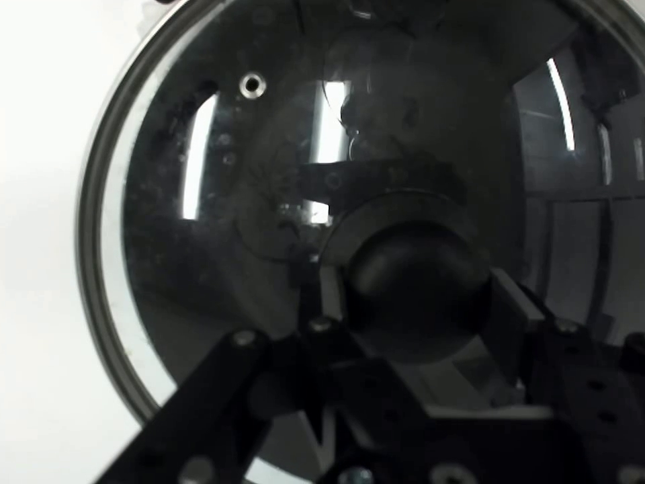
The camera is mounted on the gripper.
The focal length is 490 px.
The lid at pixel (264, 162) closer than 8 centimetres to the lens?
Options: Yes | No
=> No
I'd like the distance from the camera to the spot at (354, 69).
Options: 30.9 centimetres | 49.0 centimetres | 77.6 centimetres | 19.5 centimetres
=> 19.5 centimetres
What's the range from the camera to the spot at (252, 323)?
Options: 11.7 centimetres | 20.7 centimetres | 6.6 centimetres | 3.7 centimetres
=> 20.7 centimetres
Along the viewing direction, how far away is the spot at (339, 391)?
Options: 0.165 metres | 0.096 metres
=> 0.096 metres
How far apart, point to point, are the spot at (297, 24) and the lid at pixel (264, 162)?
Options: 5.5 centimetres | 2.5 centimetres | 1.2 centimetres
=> 5.5 centimetres
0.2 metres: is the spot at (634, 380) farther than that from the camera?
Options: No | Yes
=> No
